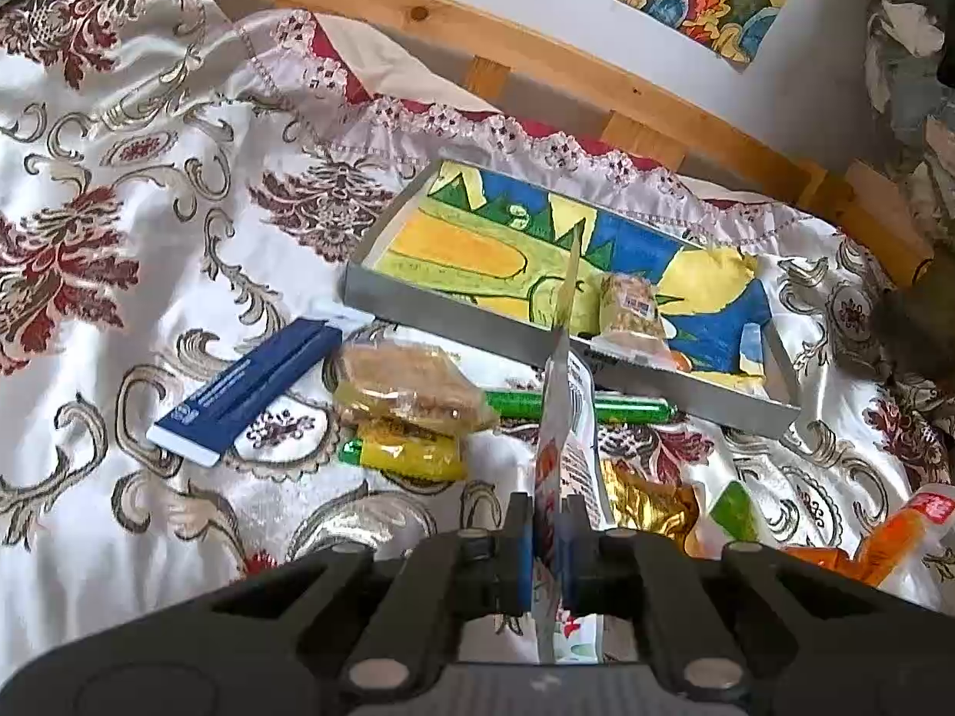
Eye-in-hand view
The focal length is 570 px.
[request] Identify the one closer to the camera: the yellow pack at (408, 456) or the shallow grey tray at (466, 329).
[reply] the yellow pack
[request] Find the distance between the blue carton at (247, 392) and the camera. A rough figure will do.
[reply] about 27 cm
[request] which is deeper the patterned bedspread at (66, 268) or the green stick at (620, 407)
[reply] the green stick
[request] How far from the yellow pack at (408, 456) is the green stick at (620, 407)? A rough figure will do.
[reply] about 16 cm
